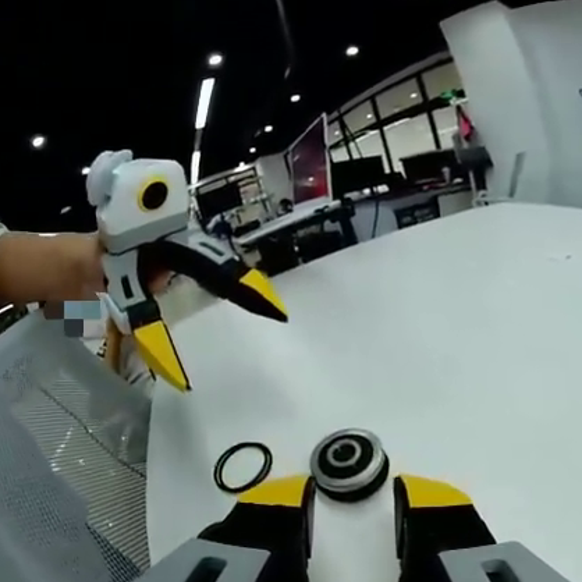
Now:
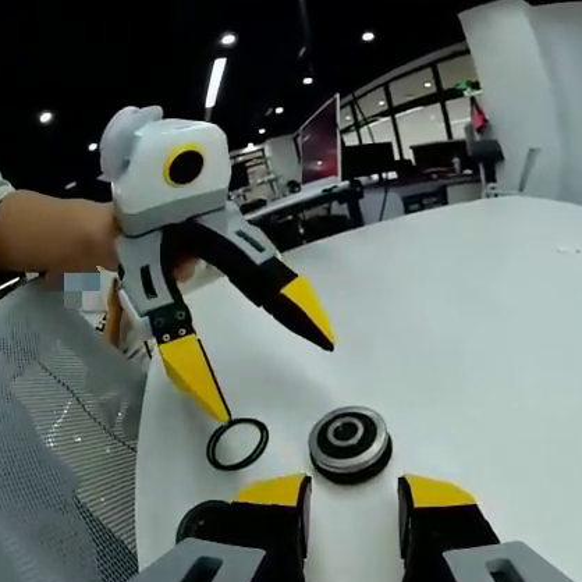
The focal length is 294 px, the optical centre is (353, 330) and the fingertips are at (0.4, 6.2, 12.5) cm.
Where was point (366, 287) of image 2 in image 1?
[360, 307]
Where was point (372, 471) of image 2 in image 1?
[370, 489]
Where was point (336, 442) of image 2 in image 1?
[335, 462]
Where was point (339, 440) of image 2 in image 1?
[338, 461]
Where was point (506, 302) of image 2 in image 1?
[496, 314]
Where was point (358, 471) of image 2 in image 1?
[356, 490]
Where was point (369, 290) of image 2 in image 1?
[362, 309]
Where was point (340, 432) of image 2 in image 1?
[339, 453]
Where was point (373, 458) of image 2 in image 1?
[371, 477]
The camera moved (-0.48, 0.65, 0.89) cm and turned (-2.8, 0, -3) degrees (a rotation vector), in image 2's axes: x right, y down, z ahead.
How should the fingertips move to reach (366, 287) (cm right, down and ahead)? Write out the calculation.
Same point in image 1: (360, 307)
Lens distortion: small
With the camera's turn undone = (360, 307) rotated by (2.8, 0, 3) degrees = (362, 293)
Parallax in y = 293 - 287 = 6 px, too small to triangulate
Depth by eye ~ 35.1 cm
Right of the camera = (x - centre x) * depth / focal length = (366 - 353) * 35.1 / 294 = 1.6 cm
Down from the camera = (y - centre y) * depth / focal length = (287 - 330) * 35.1 / 294 = -5.1 cm
Offset = (right, down, depth) - fingertips = (1.6, -5.1, 35.1) - (0.4, 6.2, 12.5) = (1.2, -11.3, 22.6) cm
Is that point where the fingertips would close? no
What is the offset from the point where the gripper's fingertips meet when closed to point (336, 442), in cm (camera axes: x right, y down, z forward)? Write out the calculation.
Same point in image 1: (335, 462)
Lens distortion: small
With the camera's turn undone = (335, 462) rotated by (2.8, 0, 3) degrees = (329, 444)
Parallax in x = 329 - 336 = -7 px, too small to triangulate
Depth by eye ~ 13.9 cm
Right of the camera ~ -0.9 cm
Down from the camera ~ 5.6 cm
Offset = (right, down, depth) - fingertips = (-0.9, 5.6, 13.9) - (0.4, 6.2, 12.5) = (-1.3, -0.6, 1.4) cm
Is that point where the fingertips would close? maybe
